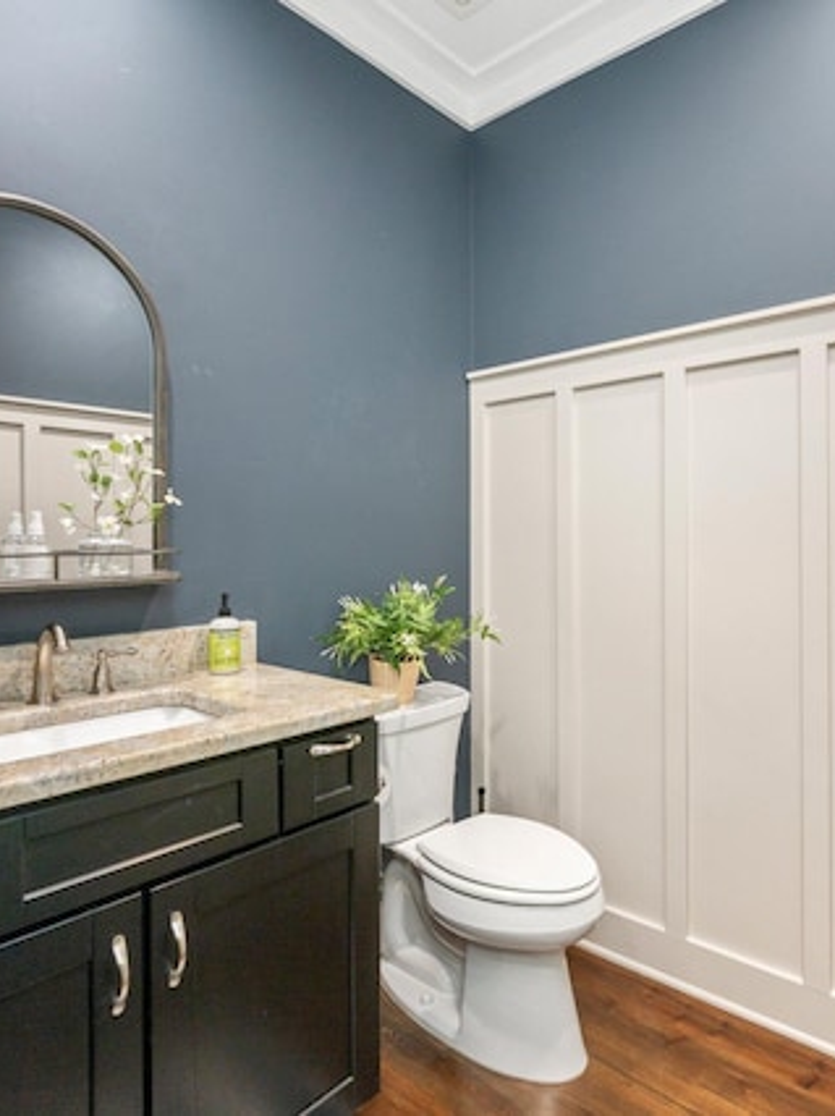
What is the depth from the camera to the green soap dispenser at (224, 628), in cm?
187.4
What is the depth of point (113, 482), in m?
1.748
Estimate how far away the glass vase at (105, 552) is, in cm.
171.7
